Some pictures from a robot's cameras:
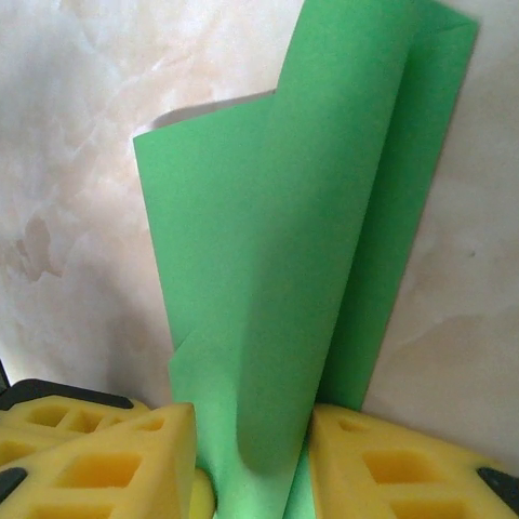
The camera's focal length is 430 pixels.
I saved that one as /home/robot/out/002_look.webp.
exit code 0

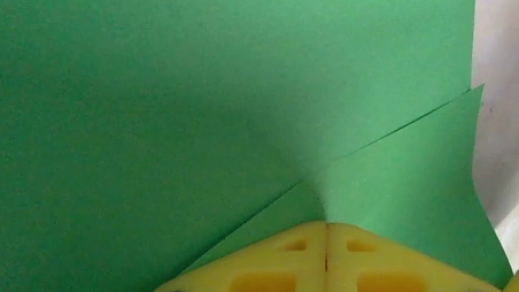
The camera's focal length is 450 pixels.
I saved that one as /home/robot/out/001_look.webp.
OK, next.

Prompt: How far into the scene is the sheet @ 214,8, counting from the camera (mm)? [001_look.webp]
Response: About 64 millimeters.

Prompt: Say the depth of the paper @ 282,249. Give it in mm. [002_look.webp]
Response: About 75 millimeters.

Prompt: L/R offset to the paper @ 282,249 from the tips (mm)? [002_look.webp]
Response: 5 millimeters right.

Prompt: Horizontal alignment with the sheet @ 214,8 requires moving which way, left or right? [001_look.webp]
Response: Left.

